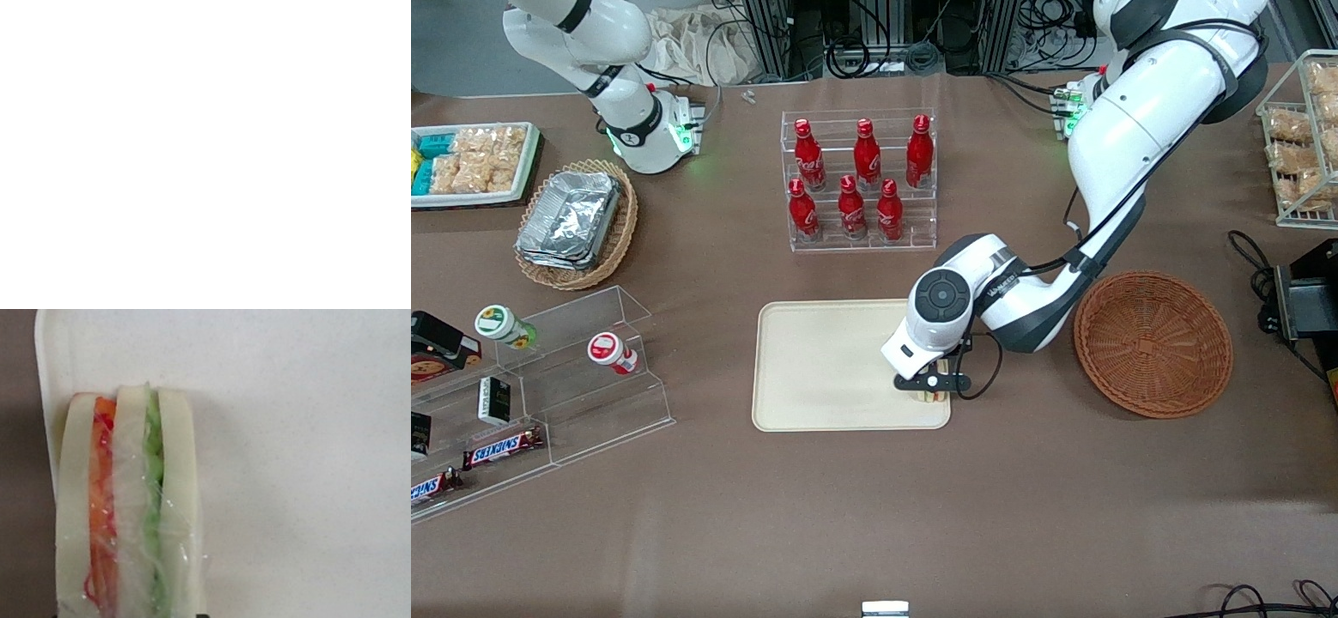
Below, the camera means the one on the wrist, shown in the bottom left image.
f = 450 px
Work out how far the spot at [159, 406] is from the camera's viewpoint. Use m. -> Depth: 0.161m.
what's the real distance the cream tray located at [374, 432] to the spot at [159, 406]
Use m. -> That's roughly 0.100m.
I need to know: is the spot at [170, 335] over 0.1m from the camera? Write 1 for yes and 0 for no. -> 1
Quick one: depth of the cream tray located at [374, 432] in m? -> That's 0.202m.
